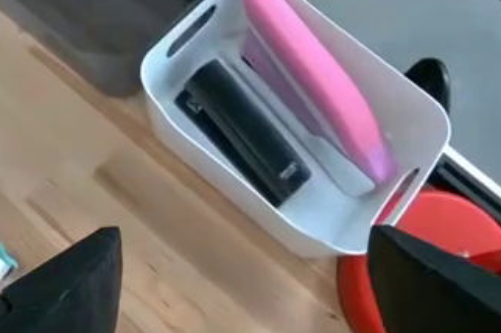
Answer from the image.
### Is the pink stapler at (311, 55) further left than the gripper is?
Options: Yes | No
No

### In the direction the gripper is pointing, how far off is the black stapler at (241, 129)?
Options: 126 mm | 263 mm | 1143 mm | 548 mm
263 mm

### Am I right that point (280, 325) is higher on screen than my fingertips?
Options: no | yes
no

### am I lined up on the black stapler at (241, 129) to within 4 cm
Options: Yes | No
No

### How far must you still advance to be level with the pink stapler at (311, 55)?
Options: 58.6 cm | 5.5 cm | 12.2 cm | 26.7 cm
26.7 cm

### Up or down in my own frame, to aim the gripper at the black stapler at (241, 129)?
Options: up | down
down

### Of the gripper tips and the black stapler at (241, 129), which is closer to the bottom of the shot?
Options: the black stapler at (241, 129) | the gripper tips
the gripper tips

